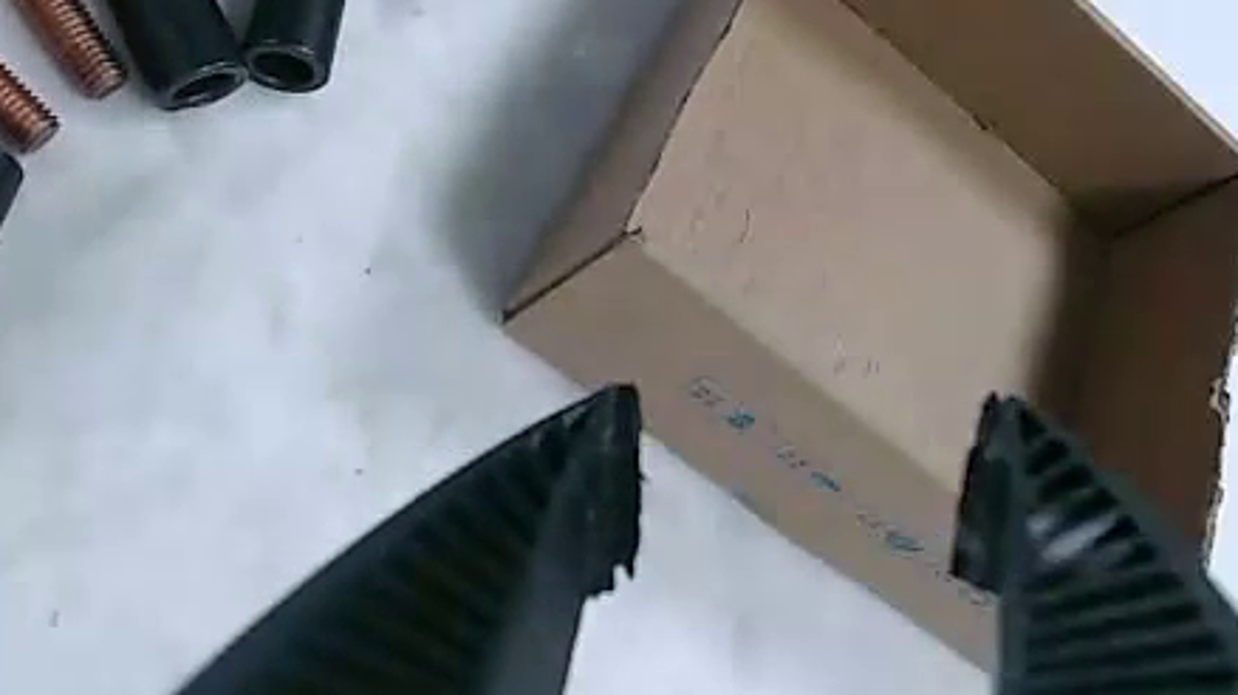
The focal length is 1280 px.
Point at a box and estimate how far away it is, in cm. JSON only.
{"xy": [886, 193], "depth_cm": 30.8}
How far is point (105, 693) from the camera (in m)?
0.189
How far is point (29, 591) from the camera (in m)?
0.189
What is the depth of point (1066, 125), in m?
0.326
